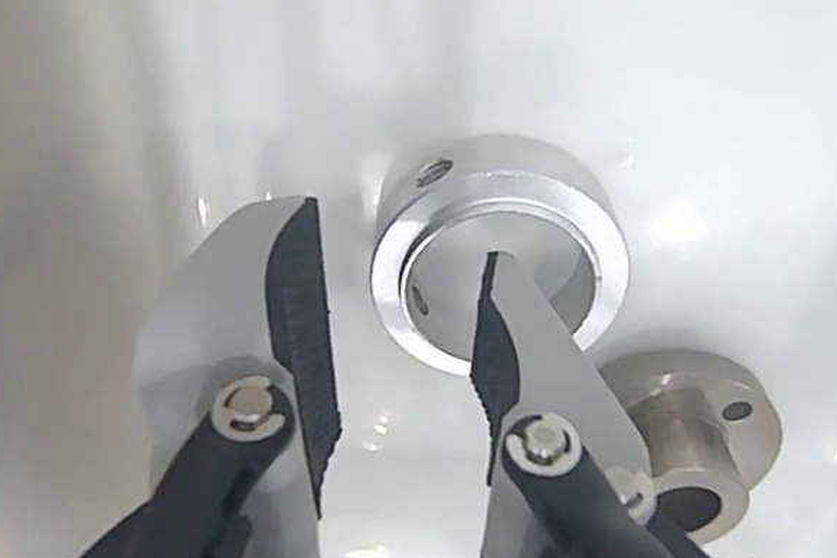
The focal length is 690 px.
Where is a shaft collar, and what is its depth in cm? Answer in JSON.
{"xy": [506, 175], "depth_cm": 12.6}
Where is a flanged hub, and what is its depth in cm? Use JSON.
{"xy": [712, 426], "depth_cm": 15.3}
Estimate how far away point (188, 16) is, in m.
0.12
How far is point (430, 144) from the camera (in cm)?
13.2
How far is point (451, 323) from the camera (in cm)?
15.3
